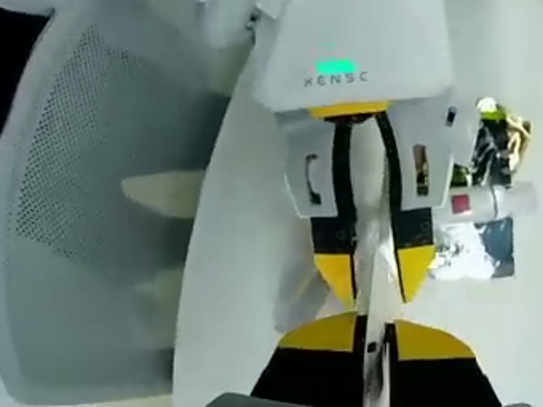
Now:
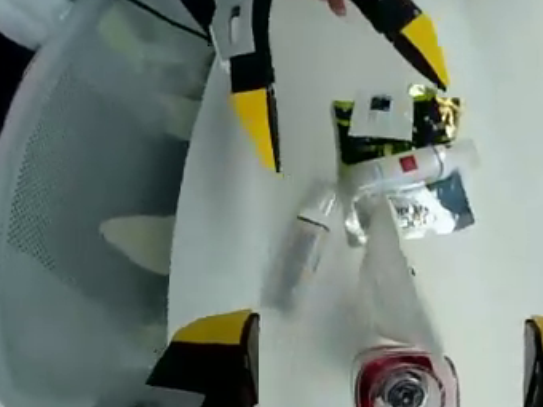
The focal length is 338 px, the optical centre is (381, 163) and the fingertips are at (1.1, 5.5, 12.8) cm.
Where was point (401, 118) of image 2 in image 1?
[463, 137]
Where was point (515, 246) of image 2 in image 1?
out of view
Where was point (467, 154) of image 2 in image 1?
[524, 198]
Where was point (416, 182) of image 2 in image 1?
[464, 222]
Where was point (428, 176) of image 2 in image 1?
[479, 217]
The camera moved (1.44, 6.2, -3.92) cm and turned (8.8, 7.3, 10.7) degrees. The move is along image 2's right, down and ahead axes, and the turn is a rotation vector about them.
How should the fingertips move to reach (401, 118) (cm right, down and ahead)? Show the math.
In image 1: (463, 137)
Lens distortion: small
Without the rotation = (463, 137) rotated by (-8.8, -7.3, -10.7) degrees = (417, 178)
Shift in y = 178 − 118 = 60 px
Pixels from centre = 178 − 163 = 15 px
Depth = (focal length × move down − pixels from centre × move ahead) / shift = (338 × 6.2 − 15 × (-3.92)) / 60 = (2095.6 − (-58.8)) / 60 = 2154.4 / 60 = 35.9 cm
Right of the camera = (x − centre x) × depth / focal length = (401 − 381) × 35.9 / 338 = 2.1 cm
Down from the camera = (y − centre y) × depth / focal length = (118 − 163) × 35.9 / 338 = -4.8 cm
Offset = (right, down, depth) − fingertips = (2.1, -4.8, 35.9) − (1.1, 5.5, 12.8) = (1.0, -10.3, 23.1) cm
Is that point where the fingertips would close? no
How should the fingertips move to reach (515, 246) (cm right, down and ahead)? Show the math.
In image 1: out of view, so can't triangulate
Depth by eye ≈ 30.9 cm
Right of the camera ≈ 13.2 cm
Down from the camera ≈ 8.3 cm
Offset = (right, down, depth) − fingertips = (13.2, 8.3, 30.9) − (1.1, 5.5, 12.8) = (12.1, 2.8, 18.1) cm
Is that point where the fingertips would close? no
